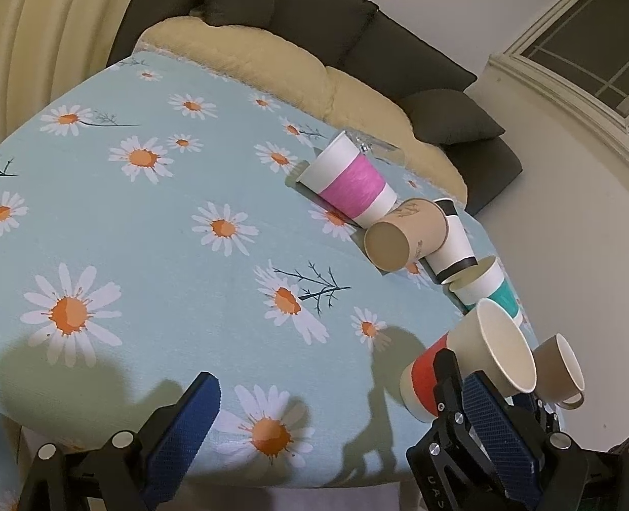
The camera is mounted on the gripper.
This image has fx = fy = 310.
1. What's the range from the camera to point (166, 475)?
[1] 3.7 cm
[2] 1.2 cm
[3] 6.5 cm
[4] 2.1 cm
[3]
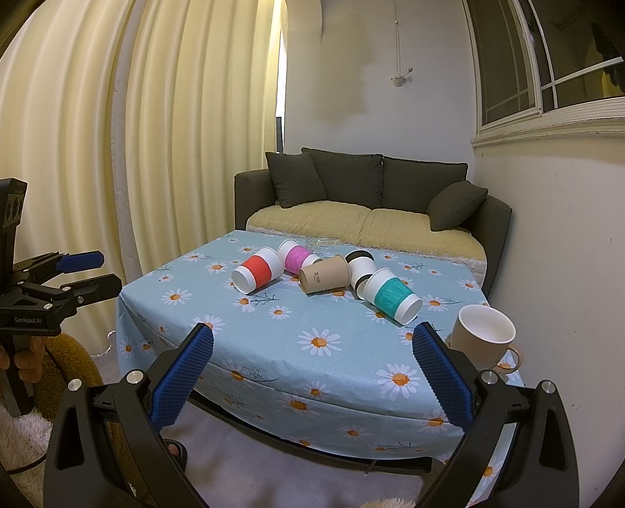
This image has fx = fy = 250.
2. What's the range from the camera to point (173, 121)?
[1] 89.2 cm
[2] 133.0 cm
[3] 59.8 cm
[1]
